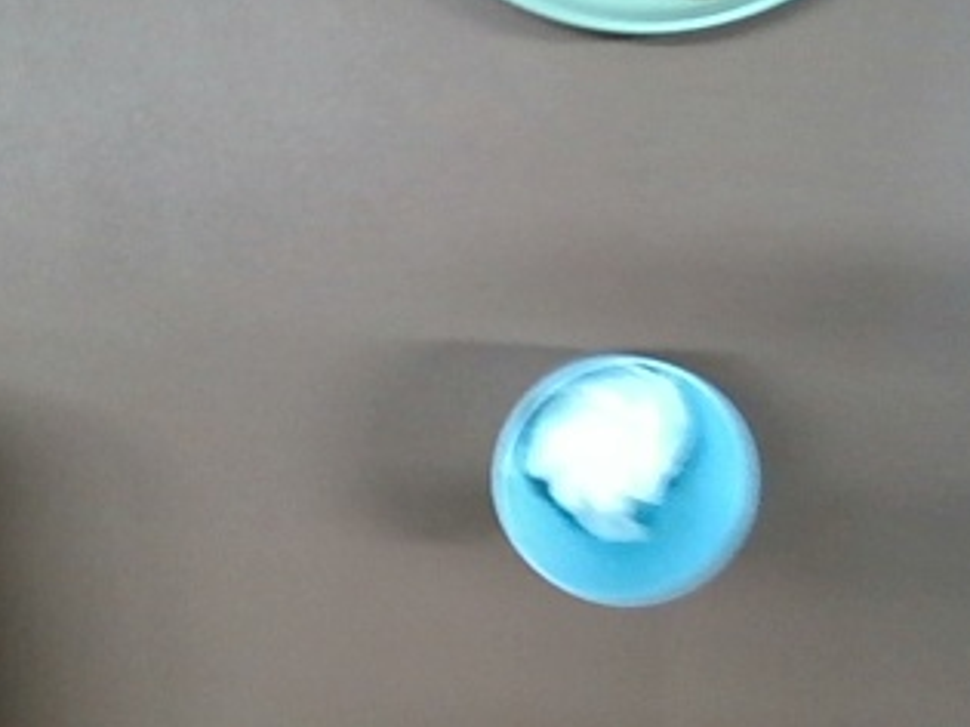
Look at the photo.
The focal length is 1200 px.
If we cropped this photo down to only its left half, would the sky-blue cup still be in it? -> No
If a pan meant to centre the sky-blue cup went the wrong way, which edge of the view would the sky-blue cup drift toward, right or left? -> Right
